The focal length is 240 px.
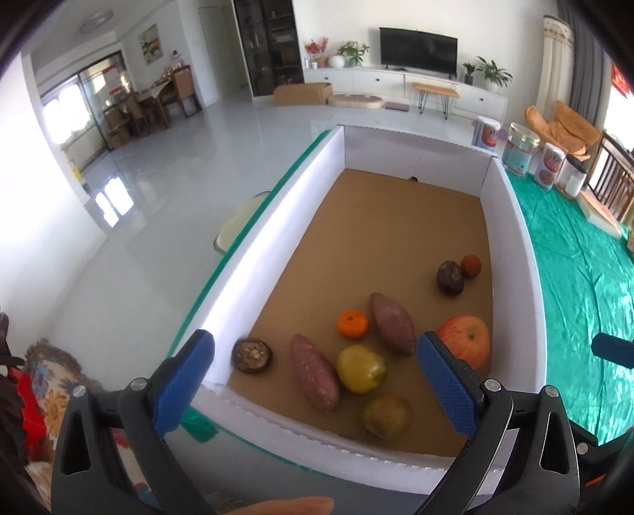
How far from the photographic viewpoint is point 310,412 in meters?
0.21

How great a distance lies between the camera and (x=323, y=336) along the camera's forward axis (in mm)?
261

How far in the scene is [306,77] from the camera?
2330mm

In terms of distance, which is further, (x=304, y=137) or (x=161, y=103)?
(x=161, y=103)

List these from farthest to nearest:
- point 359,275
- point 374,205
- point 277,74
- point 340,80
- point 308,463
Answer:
point 277,74
point 340,80
point 374,205
point 359,275
point 308,463

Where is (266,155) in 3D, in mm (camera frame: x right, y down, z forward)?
(-364, -825, 1733)

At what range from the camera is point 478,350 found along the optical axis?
0.599 ft

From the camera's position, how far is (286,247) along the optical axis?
310 mm

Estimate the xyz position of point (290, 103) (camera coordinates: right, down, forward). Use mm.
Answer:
(-272, -1832, 2383)

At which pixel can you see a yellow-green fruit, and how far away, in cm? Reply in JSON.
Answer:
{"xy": [361, 369], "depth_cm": 19.7}

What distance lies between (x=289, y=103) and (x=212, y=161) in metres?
1.27

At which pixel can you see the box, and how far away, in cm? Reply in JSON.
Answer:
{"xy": [277, 222], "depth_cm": 26.8}

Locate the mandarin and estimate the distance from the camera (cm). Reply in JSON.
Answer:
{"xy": [352, 323], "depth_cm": 24.3}

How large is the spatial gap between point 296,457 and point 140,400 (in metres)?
0.10

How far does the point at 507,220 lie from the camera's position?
0.25 meters

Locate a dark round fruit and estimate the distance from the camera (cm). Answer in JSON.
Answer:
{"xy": [450, 277], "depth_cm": 26.3}

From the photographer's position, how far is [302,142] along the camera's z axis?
5.869 ft

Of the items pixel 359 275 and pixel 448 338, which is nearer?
pixel 448 338

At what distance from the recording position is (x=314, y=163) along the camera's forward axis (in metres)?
0.32

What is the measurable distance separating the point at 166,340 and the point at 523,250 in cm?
121.5

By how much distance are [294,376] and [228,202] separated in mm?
1398
